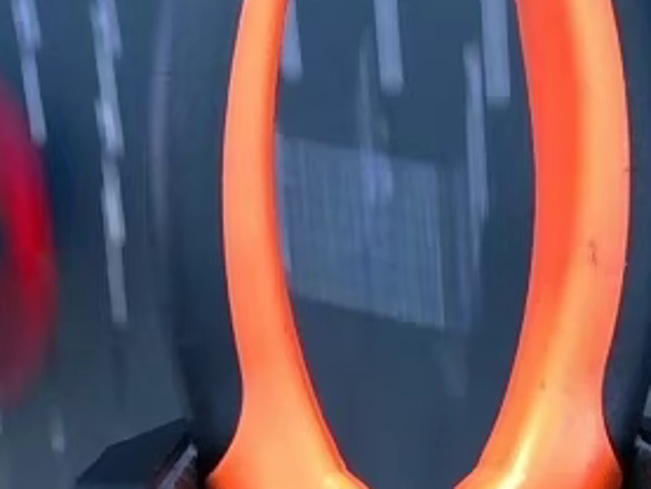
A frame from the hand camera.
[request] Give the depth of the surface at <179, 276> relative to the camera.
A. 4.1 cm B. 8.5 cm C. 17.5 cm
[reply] B
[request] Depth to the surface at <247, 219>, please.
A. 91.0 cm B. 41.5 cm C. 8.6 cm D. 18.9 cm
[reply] C
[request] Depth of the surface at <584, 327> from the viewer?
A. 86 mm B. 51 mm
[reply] A
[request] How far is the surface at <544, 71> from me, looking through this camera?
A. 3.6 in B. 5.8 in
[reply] A
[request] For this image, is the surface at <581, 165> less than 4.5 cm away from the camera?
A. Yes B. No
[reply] B
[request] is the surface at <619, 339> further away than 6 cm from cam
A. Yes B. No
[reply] A
